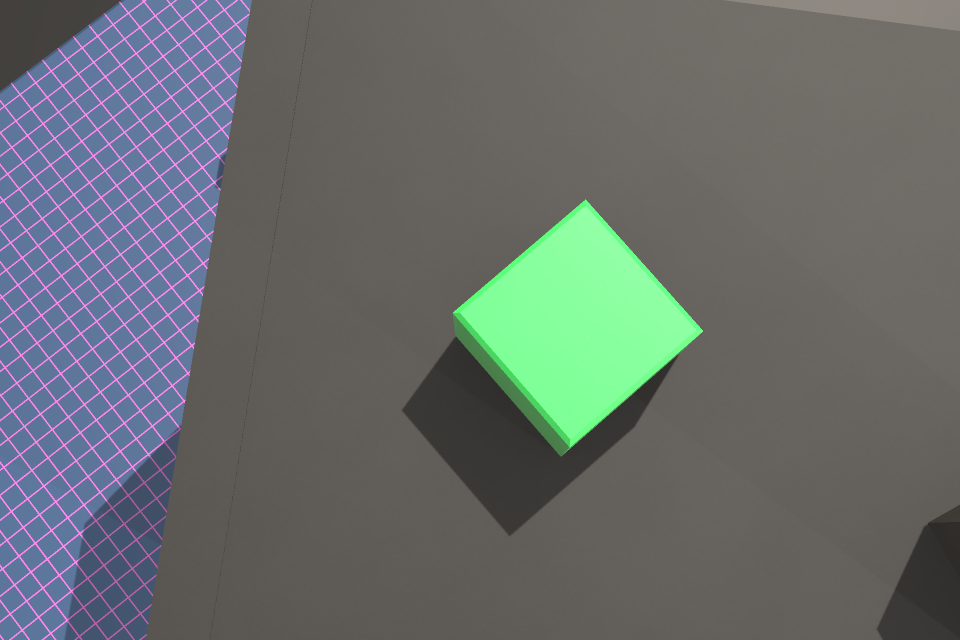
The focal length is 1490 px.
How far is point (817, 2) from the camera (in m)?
0.442
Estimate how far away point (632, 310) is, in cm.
31.3
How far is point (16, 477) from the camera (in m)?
0.694
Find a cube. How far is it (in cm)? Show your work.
Location: (573, 327)
Edge pixels: (515, 259), (631, 393)
Span in pixels = sqrt((631 - 515)^2 + (393 - 259)^2) = 177 px
Actual span: about 3.7 cm
Depth = focal length * actual span / span in pixels = 1490 * 3.7 / 177 = 31.1 cm
